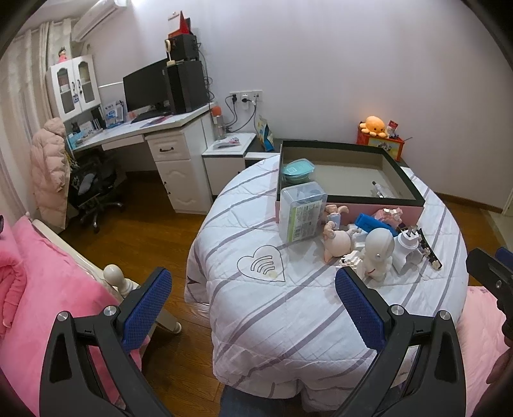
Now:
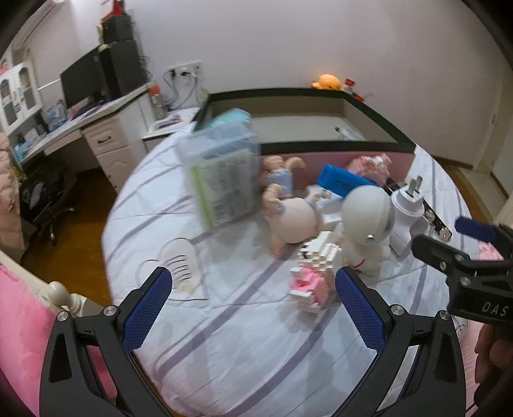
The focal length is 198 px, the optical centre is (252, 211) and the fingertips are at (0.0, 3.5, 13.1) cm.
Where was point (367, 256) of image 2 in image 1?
[377, 267]
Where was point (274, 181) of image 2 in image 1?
[330, 219]
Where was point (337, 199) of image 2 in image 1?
[364, 234]
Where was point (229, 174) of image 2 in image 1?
[308, 213]
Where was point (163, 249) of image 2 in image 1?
[256, 250]
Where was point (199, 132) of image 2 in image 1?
[297, 187]
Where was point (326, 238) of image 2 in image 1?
[355, 254]
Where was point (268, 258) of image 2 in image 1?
[321, 263]
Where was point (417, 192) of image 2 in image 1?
[414, 234]
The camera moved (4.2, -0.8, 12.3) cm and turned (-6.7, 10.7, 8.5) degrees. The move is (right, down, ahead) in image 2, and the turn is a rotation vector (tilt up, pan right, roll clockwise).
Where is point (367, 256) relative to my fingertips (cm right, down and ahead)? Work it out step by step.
In image 1: (377, 267)
Lens distortion: too large to triangulate
Depth by eye ≈ 13.0 cm
Right of the camera ≈ 8.8 cm
Down from the camera ≈ 3.4 cm
Offset = (right, down, depth) - fingertips = (8.8, 3.4, 13.0) - (0.0, 3.5, 13.1) = (8.8, -0.1, -0.1) cm
Is that point where the fingertips would close? no
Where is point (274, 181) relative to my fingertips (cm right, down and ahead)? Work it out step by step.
In image 1: (330, 219)
Lens distortion: too large to triangulate
Depth by eye ≈ 16.8 cm
Right of the camera = (x - centre x) * depth / focal length = (274 - 252) * 16.8 / 198 = 1.9 cm
Down from the camera = (y - centre y) * depth / focal length = (181 - 211) * 16.8 / 198 = -2.5 cm
Offset = (right, down, depth) - fingertips = (1.9, -2.5, 16.8) - (0.0, 3.5, 13.1) = (1.9, -6.0, 3.7) cm
Is that point where the fingertips would close? no
